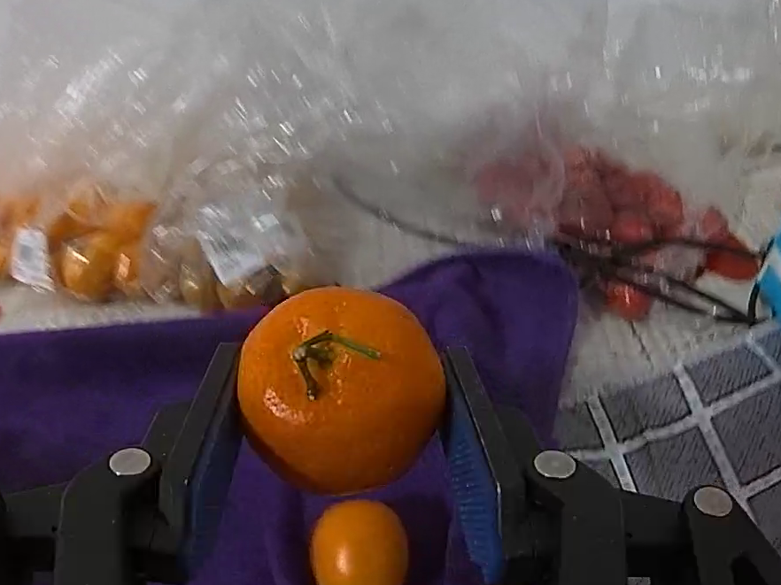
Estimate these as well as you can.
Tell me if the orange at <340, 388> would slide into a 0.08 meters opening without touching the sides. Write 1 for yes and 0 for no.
1
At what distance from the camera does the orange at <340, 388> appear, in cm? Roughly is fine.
9 centimeters
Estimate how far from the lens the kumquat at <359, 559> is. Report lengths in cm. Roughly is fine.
14 centimeters
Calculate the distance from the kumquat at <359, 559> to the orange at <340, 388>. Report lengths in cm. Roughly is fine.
9 centimeters
